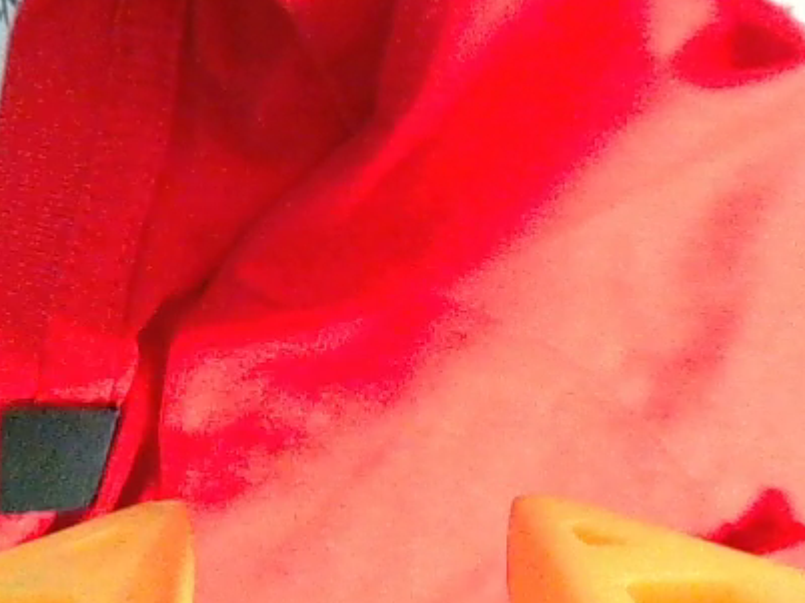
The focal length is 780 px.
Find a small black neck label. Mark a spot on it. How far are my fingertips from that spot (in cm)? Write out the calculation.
Where the fingertips would meet: at (352, 533), depth ≈ 9.4 cm
Small black neck label: at (55, 457), depth ≈ 11.6 cm
Forward = object depth − fingertip depth = 11.6 − 9.4 = 2.2 cm
Right of the fingertips ≈ -4.4 cm
Down from the fingertips ≈ -0.3 cm
Distance = √(forward² + right² + down²) = √(2.2² + (-4.4)² + (-0.3)²) = 4.9 cm
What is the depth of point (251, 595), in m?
0.131
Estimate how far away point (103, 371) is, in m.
0.119
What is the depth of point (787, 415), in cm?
16.4
